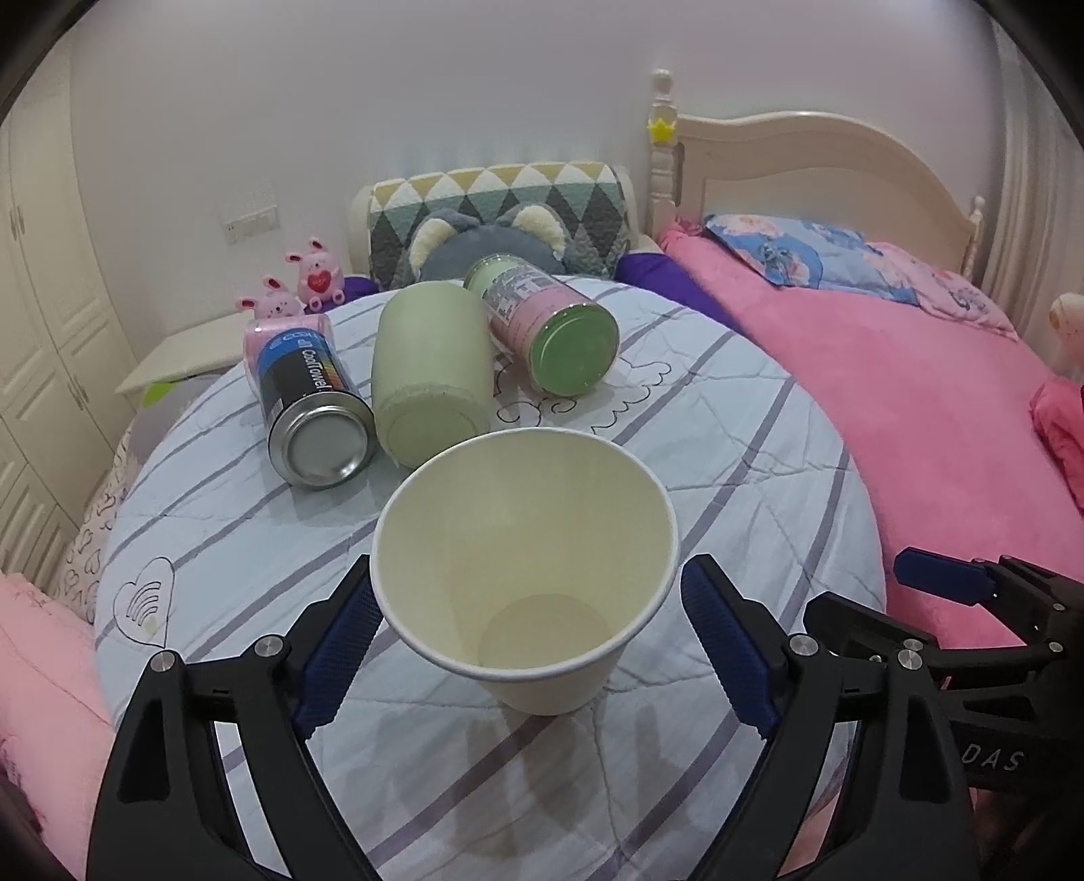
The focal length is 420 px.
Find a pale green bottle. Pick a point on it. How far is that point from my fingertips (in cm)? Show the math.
Where the fingertips would meet: pixel (531, 554), depth ≈ 13.1 cm
Pale green bottle: pixel (429, 382), depth ≈ 19.7 cm
Ahead = object depth - fingertip depth = 19.7 - 13.1 = 6.6 cm
Right of the fingertips ≈ -4.9 cm
Down from the fingertips ≈ -6.5 cm
Total distance = sqrt(ahead^2 + right^2 + down^2) = sqrt(6.6^2 + (-4.9)^2 + (-6.5)^2) = 10.5 cm
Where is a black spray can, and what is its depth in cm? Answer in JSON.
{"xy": [309, 400], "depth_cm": 19.1}
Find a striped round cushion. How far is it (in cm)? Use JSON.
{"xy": [745, 434], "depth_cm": 23.2}
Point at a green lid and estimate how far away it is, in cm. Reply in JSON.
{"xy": [549, 325], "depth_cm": 23.1}
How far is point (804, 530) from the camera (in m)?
0.176
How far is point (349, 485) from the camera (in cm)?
22.4
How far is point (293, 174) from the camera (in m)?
0.907
